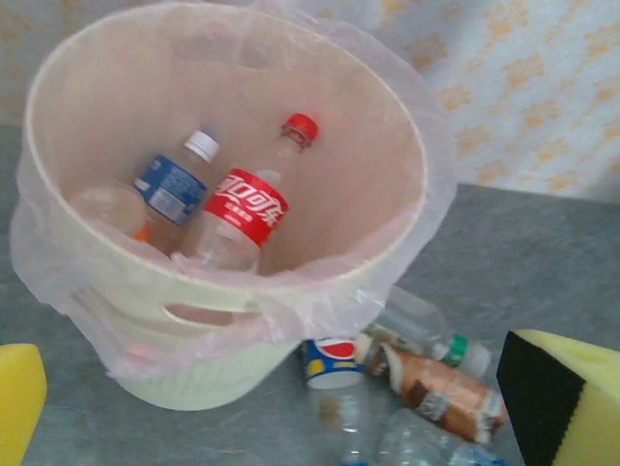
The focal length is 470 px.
**Sweeping your eyes across from the right edge, would the white cap at pixel (200,143) be seen before or after the midpoint?**
after

**Trimming one side off the image so that the white cap at pixel (200,143) stays in, which side goes, the left or right?**
right

